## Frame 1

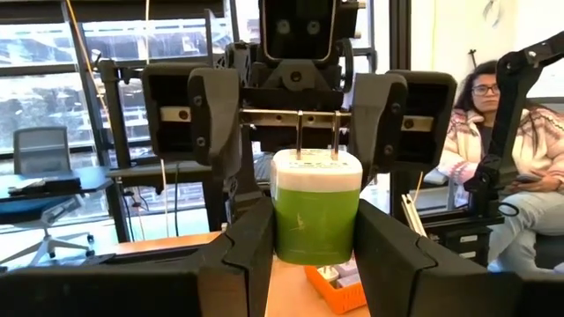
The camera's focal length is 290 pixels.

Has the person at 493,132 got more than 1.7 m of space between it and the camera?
no

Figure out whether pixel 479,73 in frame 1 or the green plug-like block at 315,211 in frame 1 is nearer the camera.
Going with the green plug-like block at 315,211 in frame 1.

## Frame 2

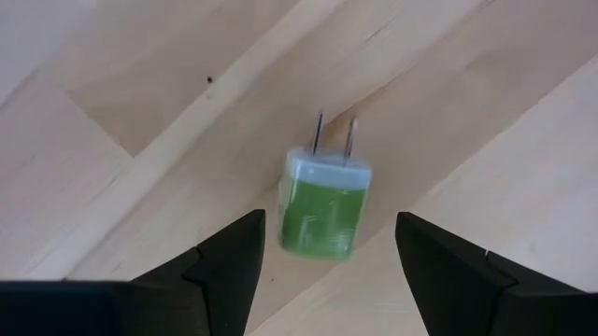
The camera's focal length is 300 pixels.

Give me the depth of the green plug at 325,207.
Around 0.11 m.

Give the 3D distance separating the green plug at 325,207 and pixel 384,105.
It's about 0.05 m.

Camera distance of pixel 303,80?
Roughly 0.12 m from the viewpoint.

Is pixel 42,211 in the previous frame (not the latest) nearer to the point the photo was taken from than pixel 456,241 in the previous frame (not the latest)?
no

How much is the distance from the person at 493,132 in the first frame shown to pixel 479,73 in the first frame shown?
Roughly 0.67 m in a straight line.

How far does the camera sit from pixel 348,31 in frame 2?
0.12 m or so.

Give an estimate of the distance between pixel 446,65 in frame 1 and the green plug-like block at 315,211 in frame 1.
Looks like 3.28 m.

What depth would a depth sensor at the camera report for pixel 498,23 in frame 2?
Maybe 0.12 m.

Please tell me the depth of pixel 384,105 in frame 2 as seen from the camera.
Estimated at 0.13 m.

